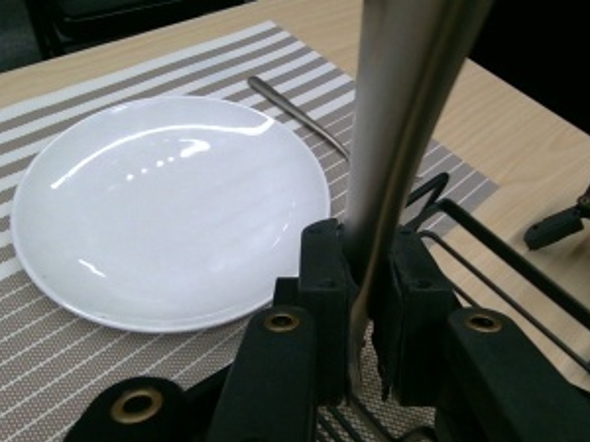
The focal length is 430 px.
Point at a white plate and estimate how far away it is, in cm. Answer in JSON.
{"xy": [172, 195], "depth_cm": 29.8}
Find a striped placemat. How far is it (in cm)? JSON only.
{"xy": [8, 362], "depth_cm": 22.5}
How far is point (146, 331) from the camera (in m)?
0.227
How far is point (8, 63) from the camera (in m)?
1.278
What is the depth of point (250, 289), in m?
0.257
